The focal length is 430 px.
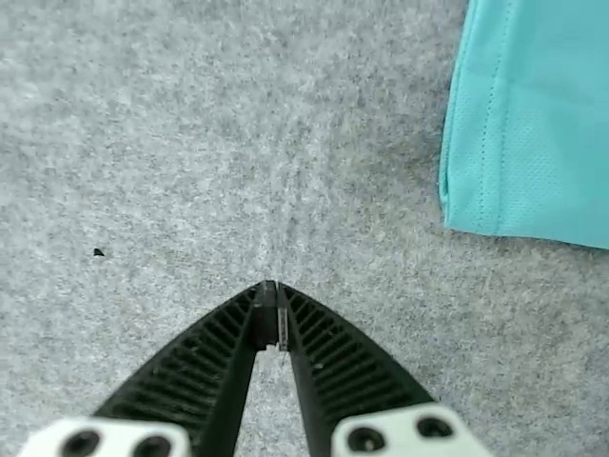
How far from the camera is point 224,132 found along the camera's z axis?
0.170m

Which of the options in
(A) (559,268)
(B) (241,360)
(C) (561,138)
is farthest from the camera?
(A) (559,268)

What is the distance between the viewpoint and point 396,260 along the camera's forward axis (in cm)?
18.5

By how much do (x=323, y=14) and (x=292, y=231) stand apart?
0.083m

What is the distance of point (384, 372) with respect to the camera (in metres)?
0.090

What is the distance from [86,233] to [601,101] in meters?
0.210

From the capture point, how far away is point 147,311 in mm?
198

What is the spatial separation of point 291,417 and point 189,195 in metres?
0.119

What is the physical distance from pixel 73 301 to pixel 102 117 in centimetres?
8.6

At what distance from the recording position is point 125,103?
167mm

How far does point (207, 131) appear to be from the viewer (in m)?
0.170

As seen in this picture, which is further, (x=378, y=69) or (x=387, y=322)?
(x=387, y=322)

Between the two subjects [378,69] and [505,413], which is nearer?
[378,69]

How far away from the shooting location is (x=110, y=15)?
158 millimetres

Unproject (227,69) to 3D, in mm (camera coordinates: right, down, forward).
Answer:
(-25, -58, 162)

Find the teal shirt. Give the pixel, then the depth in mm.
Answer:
(533,114), 158 mm

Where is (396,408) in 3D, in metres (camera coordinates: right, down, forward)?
(0.019, 0.035, 0.082)

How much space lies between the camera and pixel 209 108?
167 millimetres
